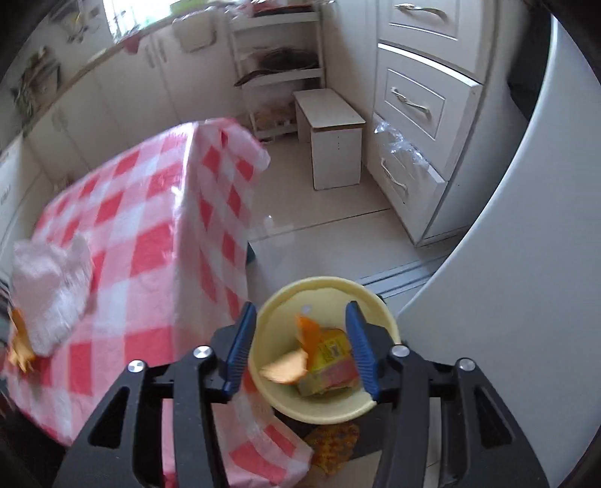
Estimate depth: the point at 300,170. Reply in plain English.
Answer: Somewhere near 88 cm.
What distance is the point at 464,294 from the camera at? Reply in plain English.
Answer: That's 23 cm.
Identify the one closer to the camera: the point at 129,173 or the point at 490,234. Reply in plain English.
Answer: I'd say the point at 490,234.
